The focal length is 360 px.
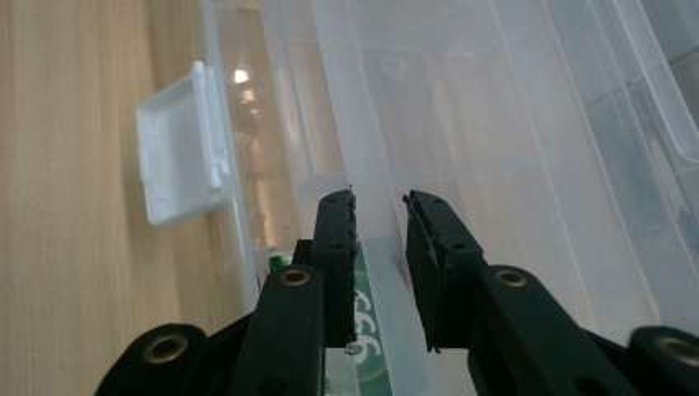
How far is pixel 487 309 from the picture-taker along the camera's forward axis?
0.217 feet

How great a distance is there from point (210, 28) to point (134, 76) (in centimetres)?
10.9

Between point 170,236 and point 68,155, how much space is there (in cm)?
7.7

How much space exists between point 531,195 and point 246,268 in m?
0.190

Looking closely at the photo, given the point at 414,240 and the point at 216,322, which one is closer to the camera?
the point at 414,240

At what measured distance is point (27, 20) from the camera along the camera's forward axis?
228 millimetres

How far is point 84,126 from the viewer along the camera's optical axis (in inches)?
8.84

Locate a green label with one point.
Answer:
(371, 329)

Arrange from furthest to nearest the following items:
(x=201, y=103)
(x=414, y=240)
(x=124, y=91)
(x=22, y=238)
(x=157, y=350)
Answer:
(x=124, y=91) → (x=22, y=238) → (x=201, y=103) → (x=414, y=240) → (x=157, y=350)

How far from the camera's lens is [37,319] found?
189 mm

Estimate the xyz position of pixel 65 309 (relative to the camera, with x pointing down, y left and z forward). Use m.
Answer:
(0.061, 0.156, 0.195)

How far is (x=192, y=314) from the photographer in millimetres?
223

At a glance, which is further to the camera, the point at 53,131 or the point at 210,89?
the point at 53,131

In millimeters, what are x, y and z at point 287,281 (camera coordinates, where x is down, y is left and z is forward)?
(17, 12, 72)

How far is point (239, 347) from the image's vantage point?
0.067m

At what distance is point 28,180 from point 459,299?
9.69 inches

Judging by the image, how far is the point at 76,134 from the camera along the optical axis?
0.727 ft

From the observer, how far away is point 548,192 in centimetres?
24.1
